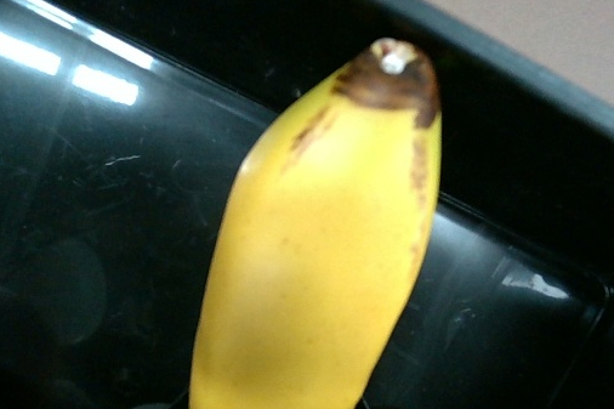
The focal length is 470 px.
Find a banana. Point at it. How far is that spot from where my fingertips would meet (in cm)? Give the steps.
Where the fingertips would meet: pixel (278, 406), depth ≈ 16.4 cm
Banana: pixel (317, 296), depth ≈ 9.1 cm
Ahead = object depth − fingertip depth = 9.1 − 16.4 = -7.3 cm
Right of the fingertips ≈ 1.2 cm
Down from the fingertips ≈ -4.9 cm
Total distance = √(ahead² + right² + down²) = √((-7.3)² + 1.2² + (-4.9)²) = 8.9 cm
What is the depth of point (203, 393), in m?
0.105
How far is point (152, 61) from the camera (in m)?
0.157
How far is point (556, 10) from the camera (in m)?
0.164
